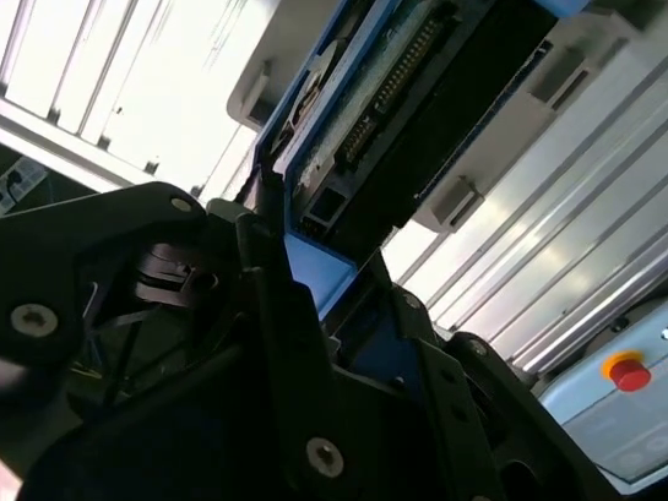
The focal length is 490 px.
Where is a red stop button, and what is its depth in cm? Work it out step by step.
Location: (629, 374)
Endpoints: (617, 386), (641, 364)
Size in pixels = sqrt((641 - 617)^2 + (386 - 364)^2) = 33 px
Actual size ≈ 2.8 cm
Distance from the camera = focal length * actual size / size in pixels = 490 * 2.8 / 33 = 41.6 cm
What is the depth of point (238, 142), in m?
0.37
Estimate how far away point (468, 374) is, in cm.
11.6
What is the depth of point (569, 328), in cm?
47.1
